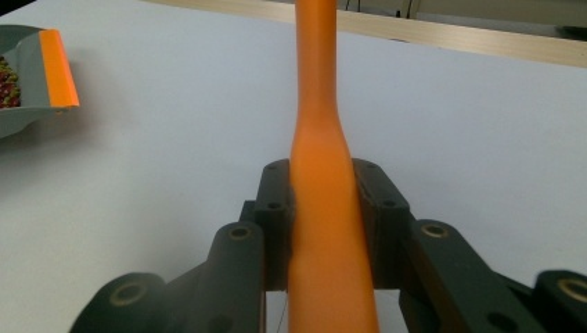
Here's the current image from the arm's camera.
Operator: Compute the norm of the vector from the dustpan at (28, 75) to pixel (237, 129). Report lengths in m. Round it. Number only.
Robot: 0.20
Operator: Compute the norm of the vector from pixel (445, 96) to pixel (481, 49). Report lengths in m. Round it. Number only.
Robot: 0.13
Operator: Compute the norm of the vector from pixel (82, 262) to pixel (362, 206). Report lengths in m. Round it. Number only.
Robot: 0.18
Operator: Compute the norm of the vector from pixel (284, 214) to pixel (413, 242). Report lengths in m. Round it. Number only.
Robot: 0.03
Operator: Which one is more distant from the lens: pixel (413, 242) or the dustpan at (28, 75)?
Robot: dustpan at (28, 75)
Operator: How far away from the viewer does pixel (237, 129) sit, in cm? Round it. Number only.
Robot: 25
